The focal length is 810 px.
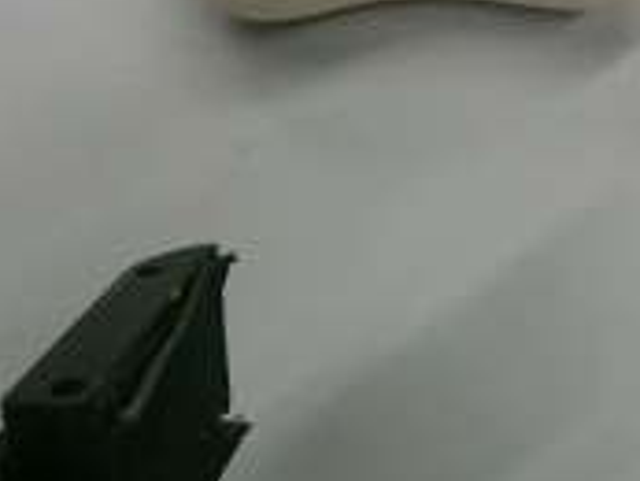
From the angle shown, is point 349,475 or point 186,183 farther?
point 186,183

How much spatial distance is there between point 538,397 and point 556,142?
0.050m

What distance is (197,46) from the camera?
16.1cm

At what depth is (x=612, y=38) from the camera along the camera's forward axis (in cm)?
16.1

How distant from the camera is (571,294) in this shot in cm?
14.0

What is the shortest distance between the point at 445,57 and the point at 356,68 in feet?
0.059

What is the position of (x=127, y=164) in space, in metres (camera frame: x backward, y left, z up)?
(-0.151, 0.034, 0.014)

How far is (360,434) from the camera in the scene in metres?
0.132

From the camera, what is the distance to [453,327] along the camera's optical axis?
138mm

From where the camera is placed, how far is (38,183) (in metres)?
0.150

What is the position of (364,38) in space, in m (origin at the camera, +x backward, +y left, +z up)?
(-0.162, -0.009, 0.041)

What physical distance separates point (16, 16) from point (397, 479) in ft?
0.374

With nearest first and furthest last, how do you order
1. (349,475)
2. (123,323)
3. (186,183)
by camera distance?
(123,323)
(349,475)
(186,183)

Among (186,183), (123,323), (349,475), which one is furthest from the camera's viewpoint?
(186,183)

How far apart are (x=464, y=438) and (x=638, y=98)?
0.255ft

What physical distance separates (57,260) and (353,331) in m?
0.052

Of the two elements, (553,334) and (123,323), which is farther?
(553,334)

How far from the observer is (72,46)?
0.530ft

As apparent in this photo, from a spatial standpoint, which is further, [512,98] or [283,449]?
[512,98]

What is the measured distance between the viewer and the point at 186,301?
89 millimetres

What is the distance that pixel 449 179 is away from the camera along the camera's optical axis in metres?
0.149

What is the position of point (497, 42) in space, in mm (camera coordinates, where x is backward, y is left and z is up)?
(-161, -37, 41)
